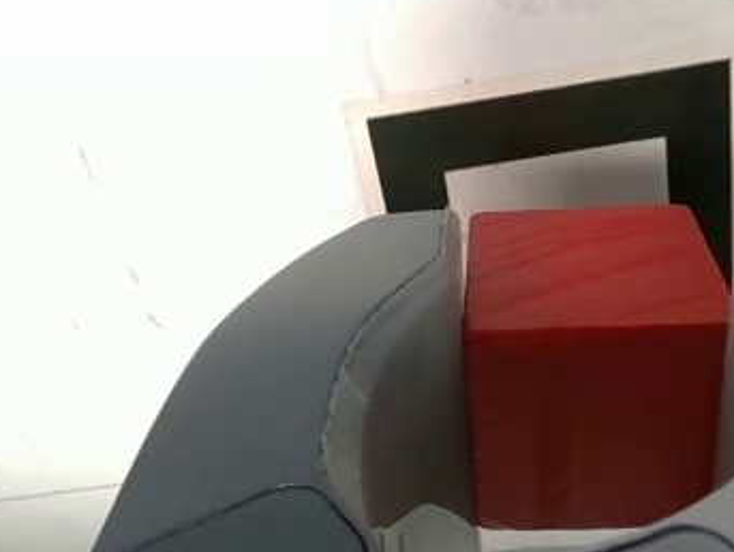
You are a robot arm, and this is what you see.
(1) Check which of pixel <352, 58> and pixel <20, 341> is farther from the camera.
Solution: pixel <20, 341>
(2) I want to know how far pixel <13, 392> is from the camera. Measure in mm.
Solution: 277 mm
(3) So which is further, pixel <93, 501> or pixel <165, 185>?
Solution: pixel <93, 501>
